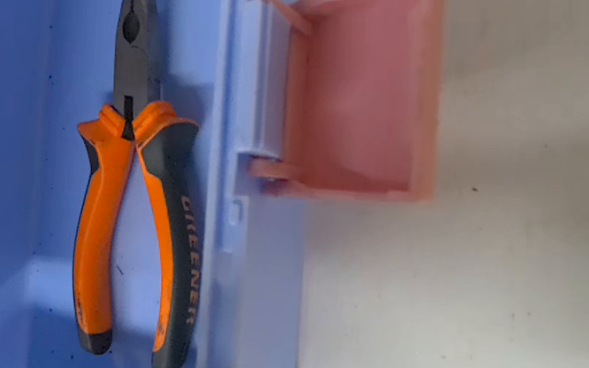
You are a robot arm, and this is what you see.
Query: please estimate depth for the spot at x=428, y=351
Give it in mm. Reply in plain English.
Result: The spot at x=428, y=351 sits 162 mm from the camera.
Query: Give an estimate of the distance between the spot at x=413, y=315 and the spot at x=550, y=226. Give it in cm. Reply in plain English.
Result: The straight-line distance between the spot at x=413, y=315 and the spot at x=550, y=226 is 4.4 cm.
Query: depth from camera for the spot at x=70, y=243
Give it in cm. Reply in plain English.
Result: Along the camera's viewing axis, the spot at x=70, y=243 is 19.6 cm out.
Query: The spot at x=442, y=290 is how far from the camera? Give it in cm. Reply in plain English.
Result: The z-distance from the camera to the spot at x=442, y=290 is 16.2 cm.
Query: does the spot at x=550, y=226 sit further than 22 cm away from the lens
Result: no
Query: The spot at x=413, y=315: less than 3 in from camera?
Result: no
